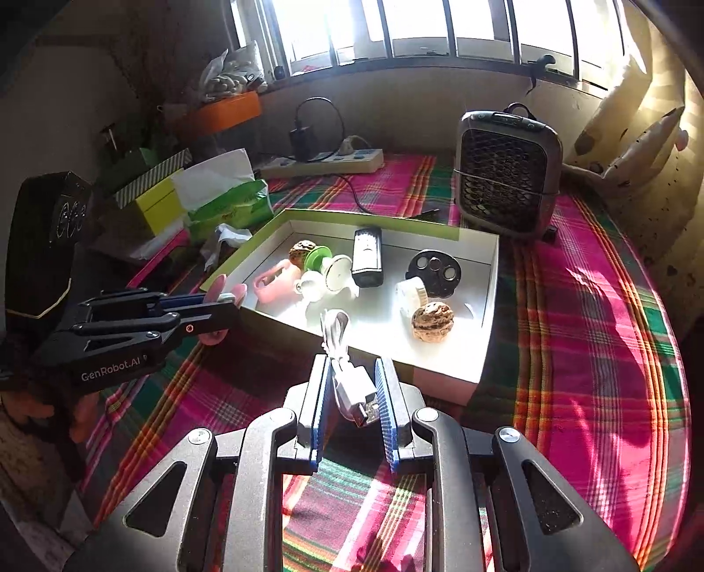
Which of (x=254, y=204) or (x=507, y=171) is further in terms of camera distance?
(x=254, y=204)

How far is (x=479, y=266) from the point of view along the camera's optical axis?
23.5 centimetres

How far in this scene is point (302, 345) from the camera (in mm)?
190

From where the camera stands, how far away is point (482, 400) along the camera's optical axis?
0.153 meters

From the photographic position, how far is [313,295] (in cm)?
23.1

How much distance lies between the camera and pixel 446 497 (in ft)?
0.152

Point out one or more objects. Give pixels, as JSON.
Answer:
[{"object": "white USB cable", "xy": [352, 387]}]

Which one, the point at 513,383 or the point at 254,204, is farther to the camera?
the point at 254,204

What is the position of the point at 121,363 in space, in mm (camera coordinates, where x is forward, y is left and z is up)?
(87, 103, -31)

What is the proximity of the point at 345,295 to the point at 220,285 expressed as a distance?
0.109 meters

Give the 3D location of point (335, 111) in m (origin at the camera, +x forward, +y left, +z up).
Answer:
(0.538, 0.034, 0.439)

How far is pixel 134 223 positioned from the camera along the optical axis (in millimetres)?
439

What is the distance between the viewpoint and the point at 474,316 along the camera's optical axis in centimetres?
19.8

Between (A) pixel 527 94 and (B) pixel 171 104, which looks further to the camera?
(B) pixel 171 104

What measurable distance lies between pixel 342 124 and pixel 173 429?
2.150 feet

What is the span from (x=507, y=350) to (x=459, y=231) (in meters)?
0.114

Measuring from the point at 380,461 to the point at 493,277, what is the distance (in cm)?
15.6

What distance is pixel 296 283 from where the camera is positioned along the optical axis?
23.0cm
